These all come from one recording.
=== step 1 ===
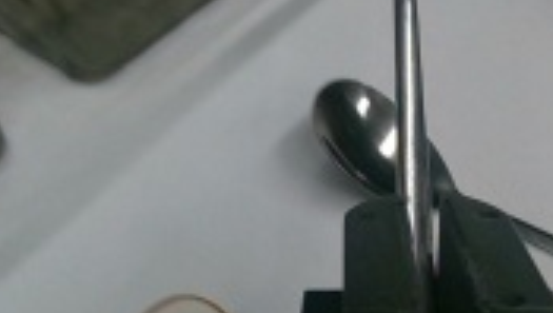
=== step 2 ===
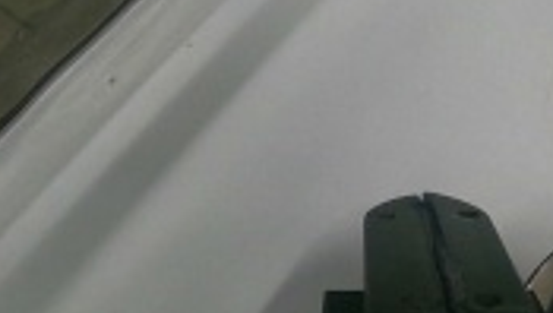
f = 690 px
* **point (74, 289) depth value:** 11.5 cm
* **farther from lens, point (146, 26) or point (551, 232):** point (146, 26)
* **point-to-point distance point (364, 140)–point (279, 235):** 2.4 cm
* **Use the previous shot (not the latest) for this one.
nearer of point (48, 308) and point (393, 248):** point (393, 248)
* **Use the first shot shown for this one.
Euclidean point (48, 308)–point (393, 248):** 12.2 cm
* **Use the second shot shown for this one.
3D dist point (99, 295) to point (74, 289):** 0.4 cm
